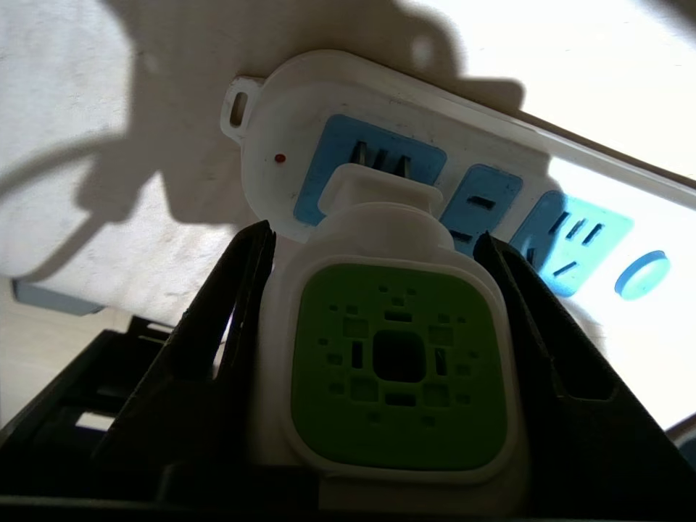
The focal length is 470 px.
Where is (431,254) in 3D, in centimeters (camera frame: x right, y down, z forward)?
(1.7, -0.1, 9.5)

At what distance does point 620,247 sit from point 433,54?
0.292ft

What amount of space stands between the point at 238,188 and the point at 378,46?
0.07 m

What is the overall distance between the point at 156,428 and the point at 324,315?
3.1 cm

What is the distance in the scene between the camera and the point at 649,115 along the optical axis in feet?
0.53

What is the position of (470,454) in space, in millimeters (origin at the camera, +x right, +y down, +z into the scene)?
(19, 30, 73)

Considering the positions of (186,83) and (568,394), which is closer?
(568,394)

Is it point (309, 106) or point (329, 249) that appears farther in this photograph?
point (309, 106)

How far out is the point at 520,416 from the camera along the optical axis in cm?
8.1

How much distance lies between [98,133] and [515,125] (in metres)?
0.14

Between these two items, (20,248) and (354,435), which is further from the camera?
(20,248)

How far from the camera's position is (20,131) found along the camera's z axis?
0.15 metres

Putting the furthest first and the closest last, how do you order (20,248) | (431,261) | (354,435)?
(20,248)
(431,261)
(354,435)

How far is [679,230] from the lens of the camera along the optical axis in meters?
0.16

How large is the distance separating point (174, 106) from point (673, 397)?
0.29m

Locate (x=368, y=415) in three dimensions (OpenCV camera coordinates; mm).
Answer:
(3, 24, 73)

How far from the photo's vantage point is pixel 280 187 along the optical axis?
0.463 feet

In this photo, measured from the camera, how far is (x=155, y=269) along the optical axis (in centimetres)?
19.4

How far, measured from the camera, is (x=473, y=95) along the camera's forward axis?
15.2 centimetres

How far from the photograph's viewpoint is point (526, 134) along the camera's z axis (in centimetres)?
15.0

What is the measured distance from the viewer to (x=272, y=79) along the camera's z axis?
0.14m

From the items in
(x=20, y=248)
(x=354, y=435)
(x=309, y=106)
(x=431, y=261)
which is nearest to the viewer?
(x=354, y=435)

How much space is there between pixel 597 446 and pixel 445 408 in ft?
0.07
